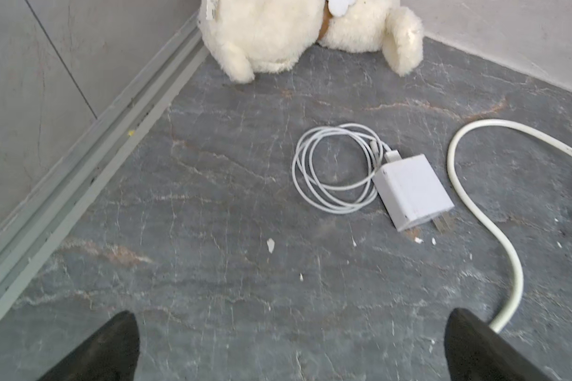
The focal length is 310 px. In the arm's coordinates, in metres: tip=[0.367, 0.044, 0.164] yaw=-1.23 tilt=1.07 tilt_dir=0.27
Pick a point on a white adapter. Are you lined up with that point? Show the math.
White adapter: pixel (415, 197)
Where the gripper would land, going straight down: (262, 360)
Gap right in the image ~ 0.122 m
Gap up in the image ~ 0.107 m
Image right, in the arm's axes = (cos(yaw), sin(yaw)) = (cos(-1.23), sin(-1.23)) = (0.334, -0.942)
Image up, in the arm's axes = (-sin(yaw), cos(yaw)) = (0.942, 0.334)
Move = gap right * image right + gap up * image up = 0.122 * (0.334, -0.942) + 0.107 * (0.942, 0.334) = (0.142, -0.079) m
Target = tip + move = (0.367, 0.044) + (0.142, -0.079) = (0.509, -0.035) m
Length of the move = sqrt(0.142**2 + (-0.079)**2) = 0.162 m
Lined up (within 0.02 m)? 0.162 >= 0.02, so no
